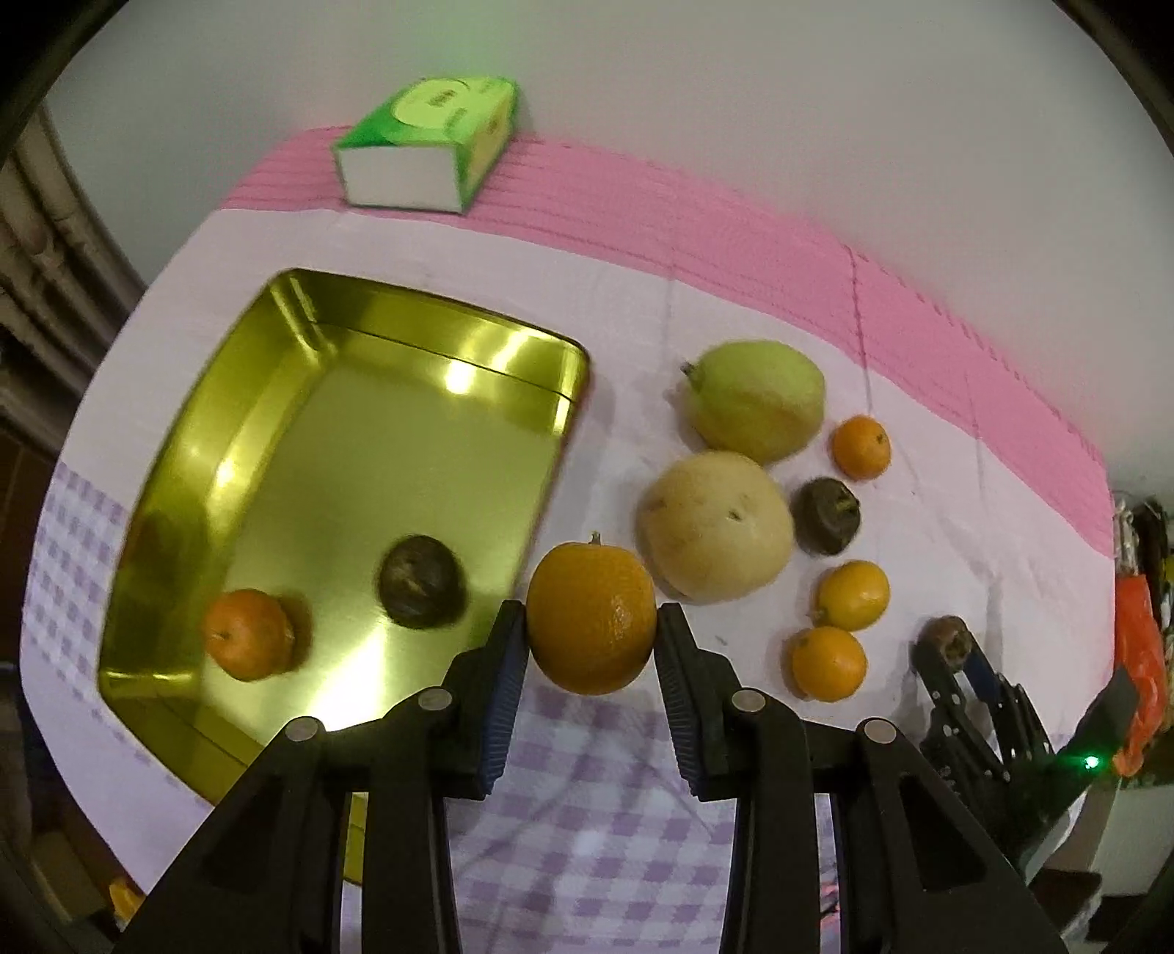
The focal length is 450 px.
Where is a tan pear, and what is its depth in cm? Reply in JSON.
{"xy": [716, 525], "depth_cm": 17.2}
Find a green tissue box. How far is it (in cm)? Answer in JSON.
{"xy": [430, 144], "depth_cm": 21.0}
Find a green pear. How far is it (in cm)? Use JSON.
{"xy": [756, 401], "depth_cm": 18.4}
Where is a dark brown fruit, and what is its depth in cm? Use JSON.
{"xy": [420, 582], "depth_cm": 17.0}
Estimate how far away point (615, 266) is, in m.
0.269
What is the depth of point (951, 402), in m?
0.293
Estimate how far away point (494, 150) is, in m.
0.274
